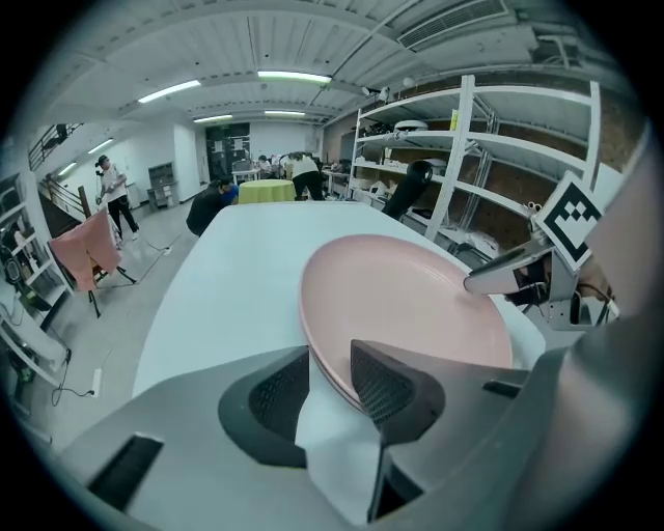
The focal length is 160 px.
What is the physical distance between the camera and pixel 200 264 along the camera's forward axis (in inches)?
9.32

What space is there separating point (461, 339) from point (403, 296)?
0.095 metres

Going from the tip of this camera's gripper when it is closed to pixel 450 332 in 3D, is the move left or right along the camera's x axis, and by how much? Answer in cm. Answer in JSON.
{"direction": "right", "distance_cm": 14.0}

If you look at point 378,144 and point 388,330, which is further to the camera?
point 378,144

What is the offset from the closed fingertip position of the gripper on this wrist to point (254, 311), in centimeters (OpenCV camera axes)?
(-10.4, 0.5, 6.8)

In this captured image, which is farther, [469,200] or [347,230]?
[469,200]

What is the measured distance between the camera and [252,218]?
435mm

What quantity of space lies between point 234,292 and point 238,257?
9.3 cm

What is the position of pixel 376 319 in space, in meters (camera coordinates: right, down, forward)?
(0.051, 0.065, 0.173)

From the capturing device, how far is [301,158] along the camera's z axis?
5.749 feet

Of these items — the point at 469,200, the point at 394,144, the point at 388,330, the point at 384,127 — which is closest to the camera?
the point at 388,330

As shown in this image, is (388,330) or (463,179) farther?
(463,179)

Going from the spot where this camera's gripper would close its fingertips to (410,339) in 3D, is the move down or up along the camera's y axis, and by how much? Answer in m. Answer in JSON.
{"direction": "down", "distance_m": 0.031}

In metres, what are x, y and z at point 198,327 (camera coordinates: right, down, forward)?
(-0.159, 0.075, 0.146)

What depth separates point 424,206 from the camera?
6.453 ft

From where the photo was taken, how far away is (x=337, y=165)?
3.970 meters

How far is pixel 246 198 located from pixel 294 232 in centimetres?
145.2

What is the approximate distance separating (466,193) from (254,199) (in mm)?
2313

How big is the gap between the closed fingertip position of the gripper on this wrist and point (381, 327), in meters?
0.076

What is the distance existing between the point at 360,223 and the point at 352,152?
11.597 ft

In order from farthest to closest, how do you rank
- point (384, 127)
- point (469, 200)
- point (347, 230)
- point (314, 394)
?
point (384, 127)
point (469, 200)
point (347, 230)
point (314, 394)

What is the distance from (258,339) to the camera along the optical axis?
0.149 metres

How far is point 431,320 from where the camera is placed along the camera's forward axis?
0.577 feet

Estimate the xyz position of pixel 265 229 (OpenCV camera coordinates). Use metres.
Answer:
(-0.170, -0.087, 0.373)

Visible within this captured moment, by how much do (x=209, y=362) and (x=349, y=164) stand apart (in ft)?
13.693

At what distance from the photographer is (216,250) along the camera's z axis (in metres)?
0.278

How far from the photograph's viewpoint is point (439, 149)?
60.84 inches
